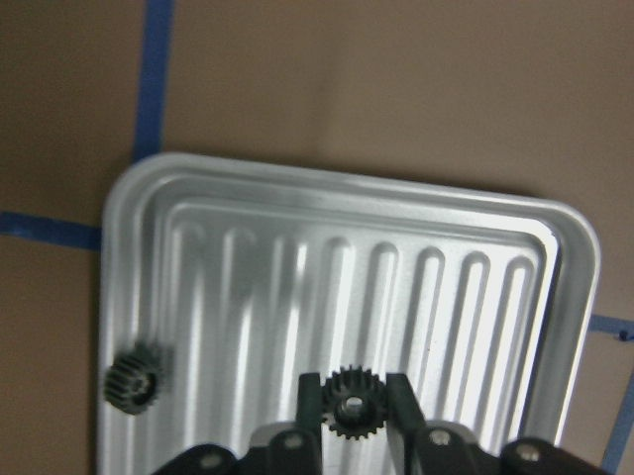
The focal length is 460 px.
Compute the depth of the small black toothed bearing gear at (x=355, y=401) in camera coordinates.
around 14.1 cm
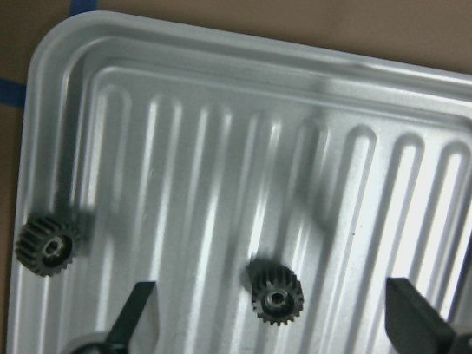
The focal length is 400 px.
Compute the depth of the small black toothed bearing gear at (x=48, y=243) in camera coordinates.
around 16.1 cm
